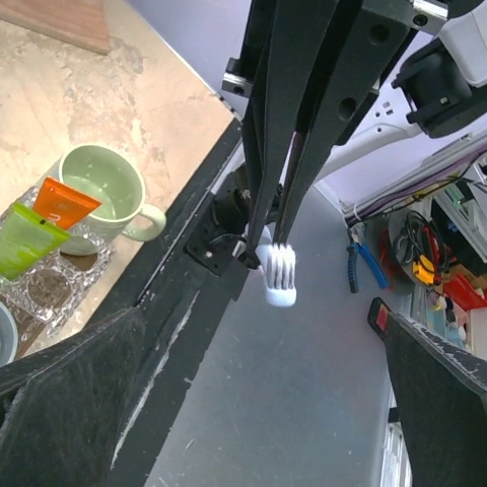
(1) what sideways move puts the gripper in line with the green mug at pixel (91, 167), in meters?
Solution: Left: 0.209 meters.
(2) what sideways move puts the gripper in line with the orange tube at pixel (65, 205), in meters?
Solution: Left: 0.176 meters.
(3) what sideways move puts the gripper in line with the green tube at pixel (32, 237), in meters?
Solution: Left: 0.190 meters.
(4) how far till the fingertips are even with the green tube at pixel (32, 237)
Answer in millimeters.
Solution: 151 millimeters.
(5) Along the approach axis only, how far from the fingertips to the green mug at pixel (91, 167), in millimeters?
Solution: 310 millimeters.
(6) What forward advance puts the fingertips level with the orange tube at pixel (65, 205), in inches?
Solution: 7.4 inches.
